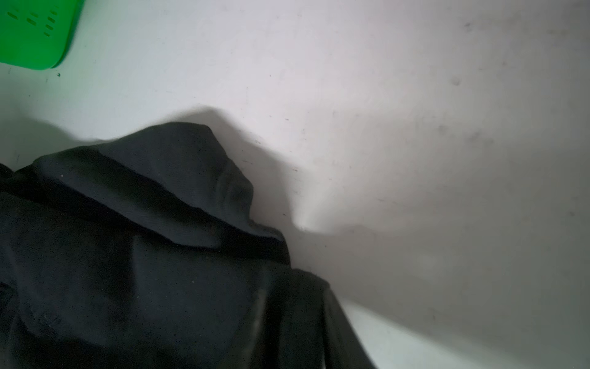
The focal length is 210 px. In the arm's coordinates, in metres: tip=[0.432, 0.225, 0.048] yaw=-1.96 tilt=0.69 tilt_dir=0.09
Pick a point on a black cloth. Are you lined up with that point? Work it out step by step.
Black cloth: at (160, 224)
Where the gripper would land if lowered straight down: (291, 299)
Error right in the image ≈ -0.087 m
Error up in the image ≈ 0.030 m
Image right, in the arm's axes = (cos(yaw), sin(yaw)) = (cos(-1.96), sin(-1.96)) = (-0.379, -0.925)
Image up, in the arm's axes = (-sin(yaw), cos(yaw)) = (0.925, -0.379)
Move = error right * image right + error up * image up = -0.087 * (-0.379, -0.925) + 0.030 * (0.925, -0.379) = (0.061, 0.069) m
Target = tip + move = (0.432, 0.225) + (0.061, 0.069) = (0.493, 0.294) m
Length of the move = sqrt(0.061^2 + 0.069^2) = 0.092 m
Lined up (within 0.02 m)? 0.092 >= 0.02, so no
